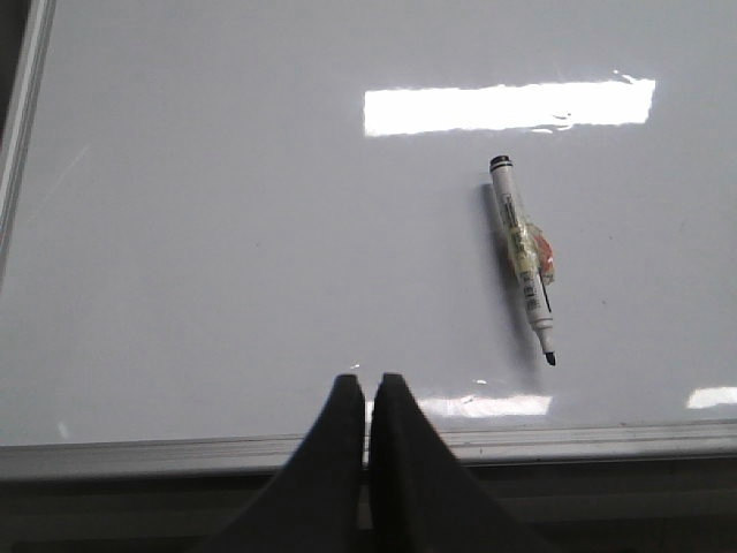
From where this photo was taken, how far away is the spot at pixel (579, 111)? about 418 millimetres
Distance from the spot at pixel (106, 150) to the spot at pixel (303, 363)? about 197 millimetres
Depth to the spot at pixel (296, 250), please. about 368 millimetres
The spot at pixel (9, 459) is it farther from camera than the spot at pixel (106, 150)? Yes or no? no
